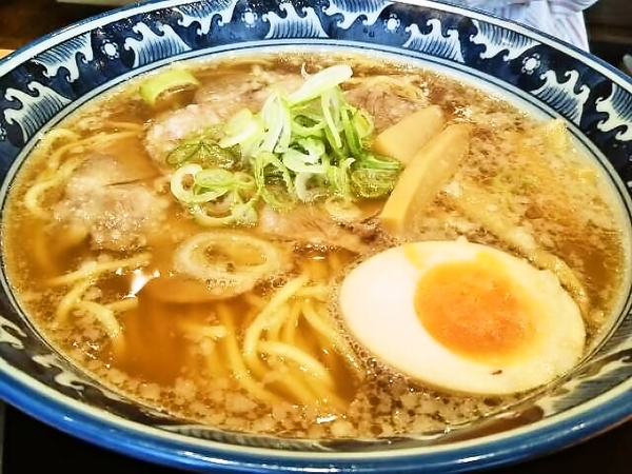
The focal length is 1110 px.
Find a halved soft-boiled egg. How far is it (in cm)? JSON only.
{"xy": [462, 317], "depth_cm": 24.5}
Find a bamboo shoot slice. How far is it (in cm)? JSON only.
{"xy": [410, 134], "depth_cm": 29.9}
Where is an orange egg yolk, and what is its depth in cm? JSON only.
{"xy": [475, 310], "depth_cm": 24.6}
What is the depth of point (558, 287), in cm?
25.7
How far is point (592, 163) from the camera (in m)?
0.295
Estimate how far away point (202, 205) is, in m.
0.279
